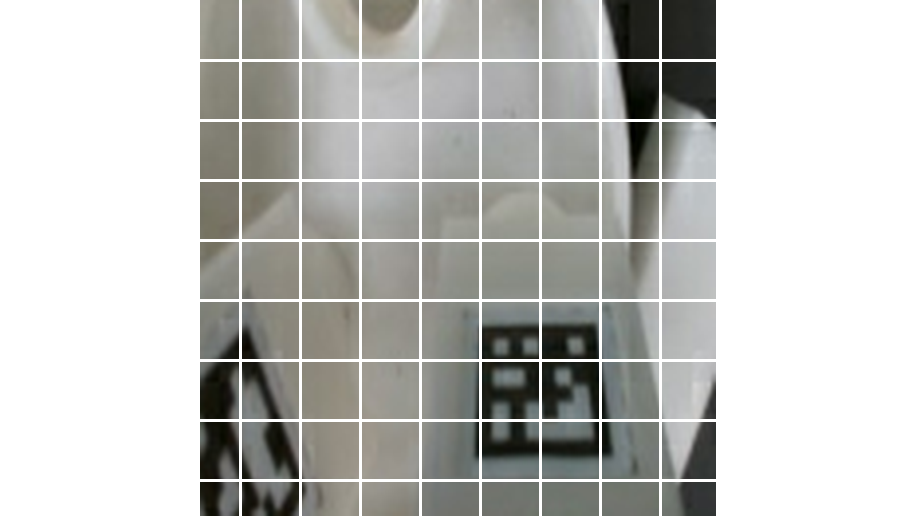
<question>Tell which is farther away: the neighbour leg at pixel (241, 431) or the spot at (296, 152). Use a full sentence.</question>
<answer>Between the neighbour leg at pixel (241, 431) and the spot at (296, 152), the one lying at greater depth is the spot at (296, 152).</answer>
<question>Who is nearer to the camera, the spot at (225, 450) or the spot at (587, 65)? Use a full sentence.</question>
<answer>Comparing the spot at (225, 450) and the spot at (587, 65), the smaller distance from the camera belongs to the spot at (225, 450).</answer>
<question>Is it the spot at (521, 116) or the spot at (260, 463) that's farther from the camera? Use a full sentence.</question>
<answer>Of the spot at (521, 116) and the spot at (260, 463), the one with the larger depth is the spot at (521, 116).</answer>
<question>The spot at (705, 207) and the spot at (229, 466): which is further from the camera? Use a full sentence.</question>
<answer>Comparing the spot at (229, 466) and the spot at (705, 207), the more distant object is the spot at (705, 207).</answer>
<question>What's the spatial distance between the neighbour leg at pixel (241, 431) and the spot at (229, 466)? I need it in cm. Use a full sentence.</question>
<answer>The direct distance between the neighbour leg at pixel (241, 431) and the spot at (229, 466) works out to 0.5 centimetres.</answer>
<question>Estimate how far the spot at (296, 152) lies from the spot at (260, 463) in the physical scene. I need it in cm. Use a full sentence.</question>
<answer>distance from the spot at (260, 463) to the spot at (296, 152) is roughly 5.5 centimetres</answer>
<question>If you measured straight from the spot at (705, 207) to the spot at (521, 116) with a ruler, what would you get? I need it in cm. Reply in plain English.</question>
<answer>Straight-line distance, the spot at (705, 207) to the spot at (521, 116): 4.5 centimetres.</answer>
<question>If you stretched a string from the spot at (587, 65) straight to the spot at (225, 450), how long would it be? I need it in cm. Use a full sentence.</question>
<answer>A straight line from the spot at (587, 65) to the spot at (225, 450) would be 8.9 centimetres long.</answer>
